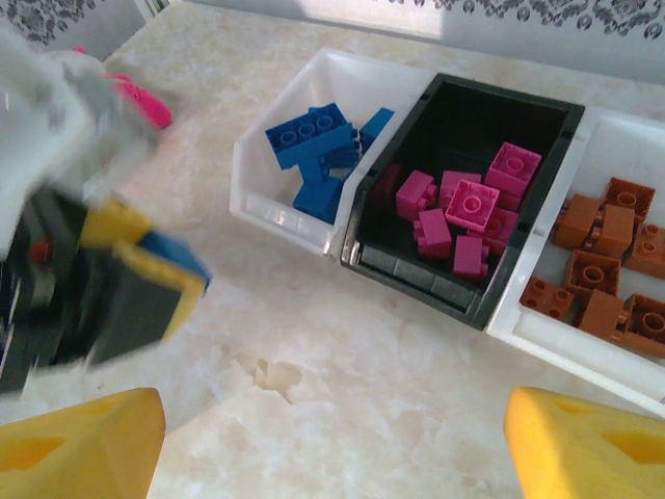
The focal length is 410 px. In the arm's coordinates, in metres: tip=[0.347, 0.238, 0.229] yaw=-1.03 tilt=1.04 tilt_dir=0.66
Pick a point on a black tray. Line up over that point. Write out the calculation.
Black tray: at (416, 276)
Where the gripper would land: (394, 479)
Gap right in the image ≈ 0.030 m
Gap up in the image ≈ 0.129 m
Image right, in the arm's axes = (cos(yaw), sin(yaw)) = (cos(-1.03), sin(-1.03)) = (0.515, -0.857)
Image up, in the arm's axes = (-sin(yaw), cos(yaw)) = (0.857, 0.515)
Move = gap right × image right + gap up × image up = 0.030 × (0.515, -0.857) + 0.129 × (0.857, 0.515) = (0.126, 0.041) m
Target = tip + move = (0.347, 0.238) + (0.126, 0.041) = (0.473, 0.279) m
Distance to move = √(0.126² + 0.041²) = 0.133 m
Already lined up (within 0.02 m)? 0.133 ≥ 0.02, so no
